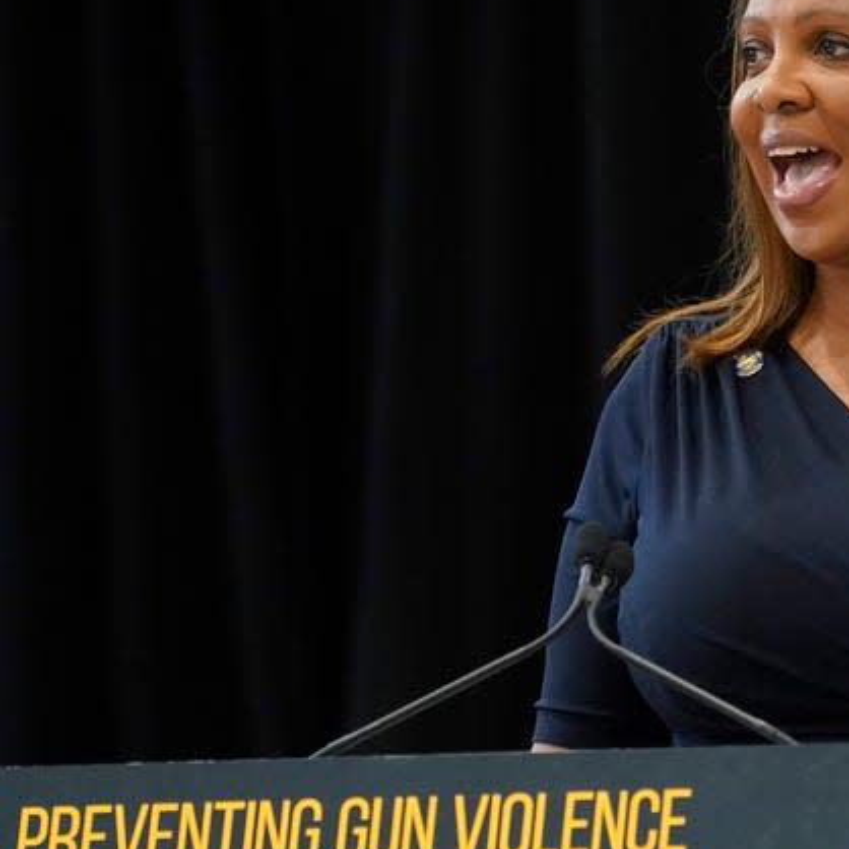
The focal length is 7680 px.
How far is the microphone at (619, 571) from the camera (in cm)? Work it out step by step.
Edges: (593, 531), (775, 744)
True span across the line of sight ≈ 14.9 cm
Apparent span = sqrt((775 - 593)^2 + (744 - 531)^2) = 280 px
Distance = focal length * true span / apparent span = 7680 * 14.9 / 280 = 408.7 cm
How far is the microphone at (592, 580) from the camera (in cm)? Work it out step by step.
Edges: (334, 755), (608, 533)
True span across the line of sight ≈ 18.8 cm
Apparent span = sqrt((608 - 334)^2 + (755 - 533)^2) = 353 px
Distance = focal length * true span / apparent span = 7680 * 18.8 / 353 = 409.0 cm
